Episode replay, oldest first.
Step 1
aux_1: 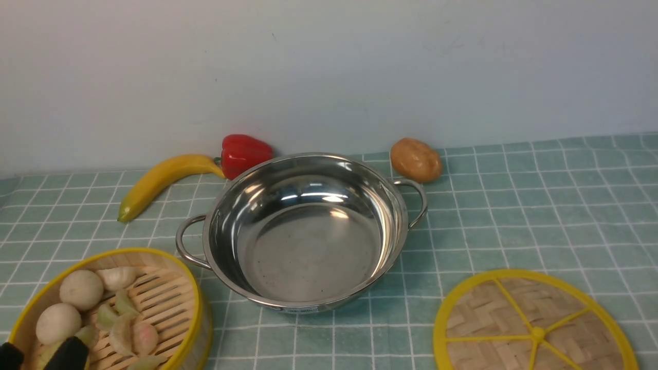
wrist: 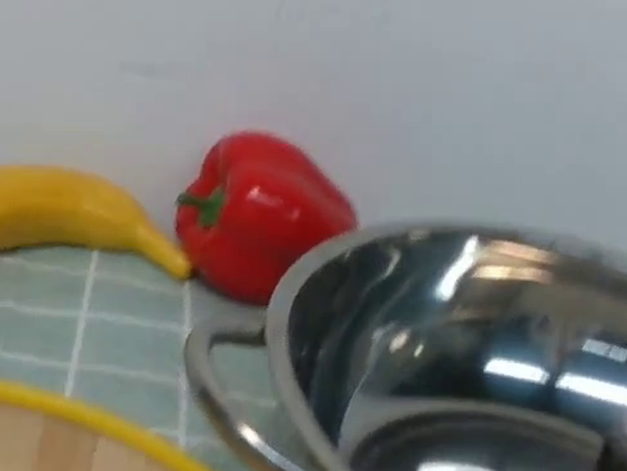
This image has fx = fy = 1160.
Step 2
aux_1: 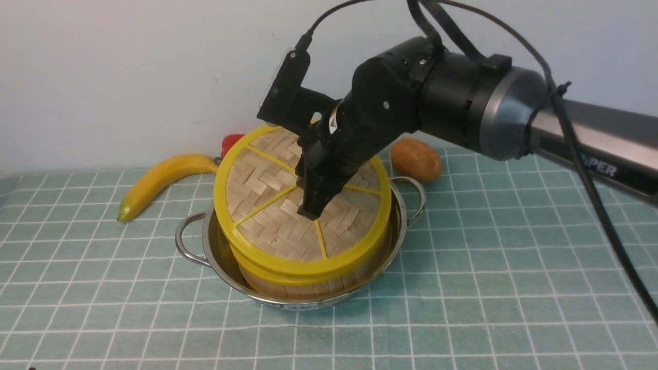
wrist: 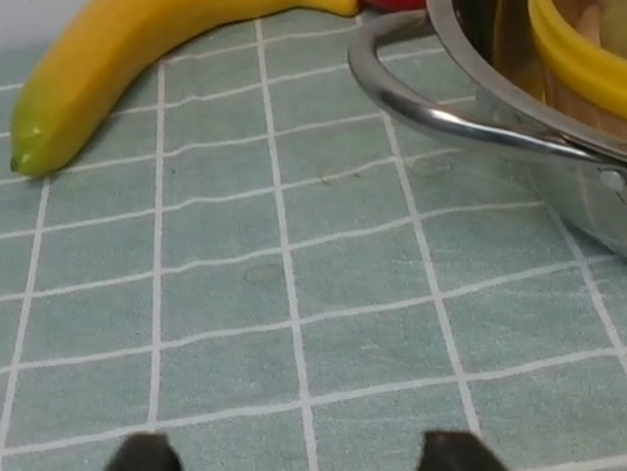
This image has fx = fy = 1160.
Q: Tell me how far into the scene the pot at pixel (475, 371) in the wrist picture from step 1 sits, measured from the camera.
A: roughly 49.9 cm
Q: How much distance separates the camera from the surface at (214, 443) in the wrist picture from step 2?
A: roughly 33.4 cm
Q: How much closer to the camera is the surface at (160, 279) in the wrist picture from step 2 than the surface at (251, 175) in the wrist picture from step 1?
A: 13.0 cm
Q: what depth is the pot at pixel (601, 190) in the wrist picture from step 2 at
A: roughly 32.2 cm
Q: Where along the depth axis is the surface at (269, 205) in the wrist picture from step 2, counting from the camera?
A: roughly 42.2 cm
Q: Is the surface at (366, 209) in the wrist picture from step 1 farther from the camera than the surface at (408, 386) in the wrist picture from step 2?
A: yes
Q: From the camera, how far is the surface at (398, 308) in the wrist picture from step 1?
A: roughly 48.0 cm
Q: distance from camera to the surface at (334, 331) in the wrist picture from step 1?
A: roughly 44.9 cm
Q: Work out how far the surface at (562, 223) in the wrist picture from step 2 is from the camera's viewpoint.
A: roughly 38.8 cm
